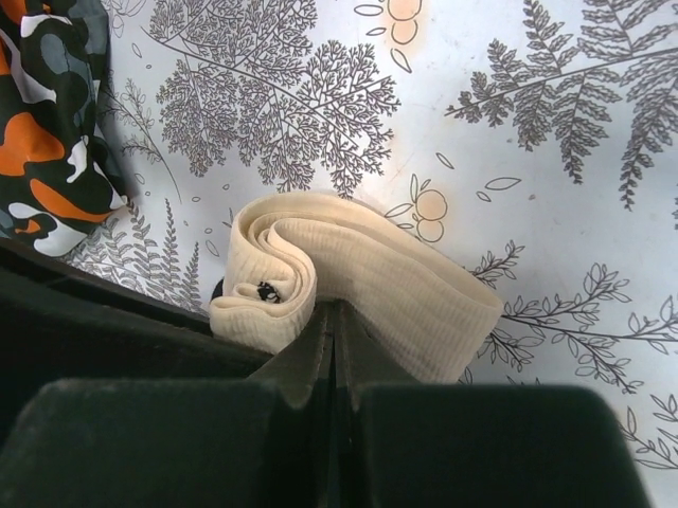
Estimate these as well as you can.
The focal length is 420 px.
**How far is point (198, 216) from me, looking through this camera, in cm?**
19.1 cm

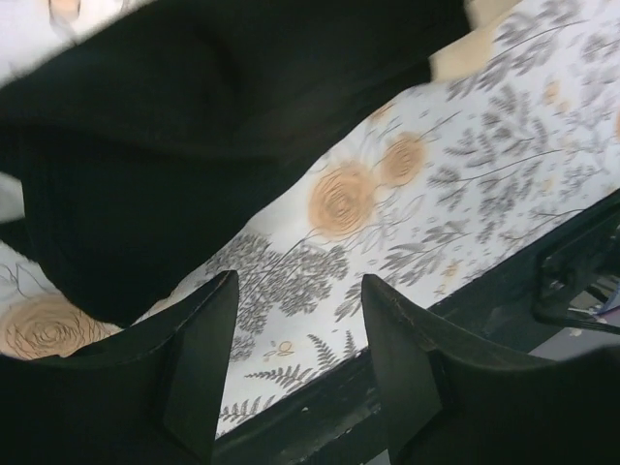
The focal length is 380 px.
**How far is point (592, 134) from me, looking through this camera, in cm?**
27.7 cm

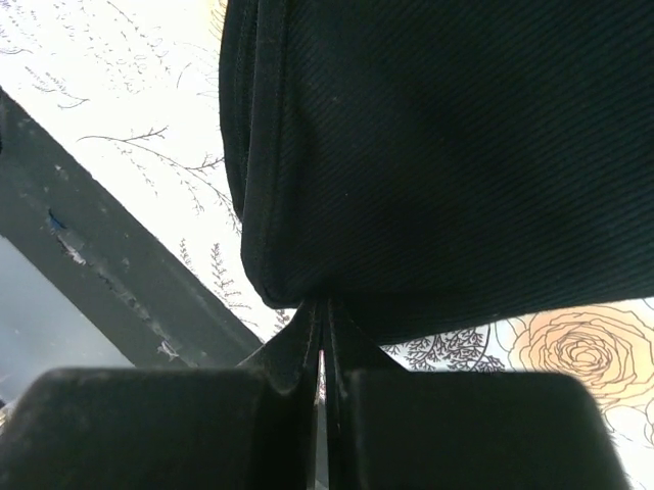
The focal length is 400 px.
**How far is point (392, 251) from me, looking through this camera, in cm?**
11.6 cm

